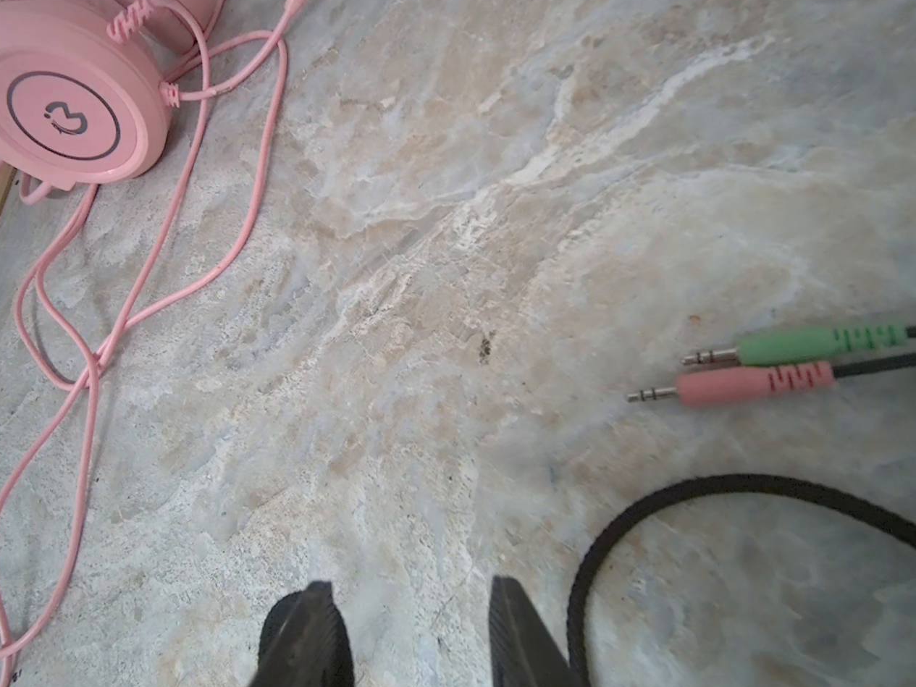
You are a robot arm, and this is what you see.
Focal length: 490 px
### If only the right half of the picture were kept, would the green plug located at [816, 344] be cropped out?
No.

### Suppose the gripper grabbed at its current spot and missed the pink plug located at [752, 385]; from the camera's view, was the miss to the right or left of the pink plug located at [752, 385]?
Left.

